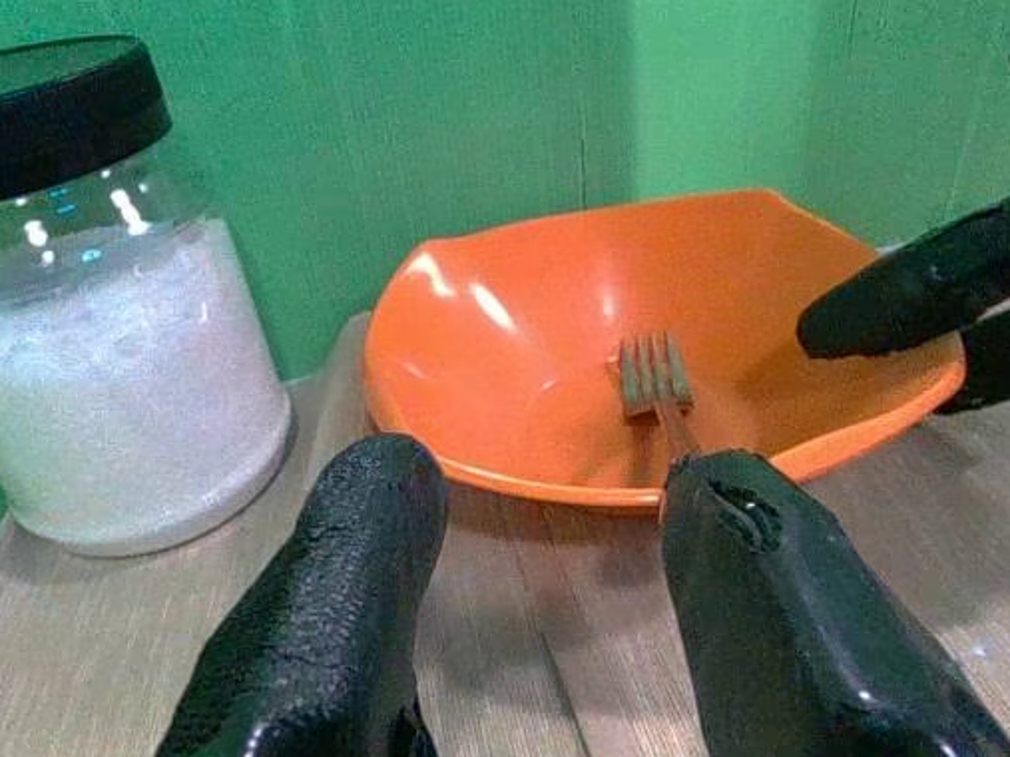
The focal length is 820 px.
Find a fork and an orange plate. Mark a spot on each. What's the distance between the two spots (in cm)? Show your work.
Fork: at (650, 361), depth ≈ 33.5 cm
Orange plate: at (501, 325), depth ≈ 34.4 cm
Gap across the image ≈ 6.3 cm
Depth gap = 34.4 - 33.5 = 0.9 cm
Distance = √(gap across the image² + depth gap²) = √(6.3² + 0.9²) = 6.4 cm
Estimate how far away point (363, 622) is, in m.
0.065
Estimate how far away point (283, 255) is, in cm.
36.3
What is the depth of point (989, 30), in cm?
37.2
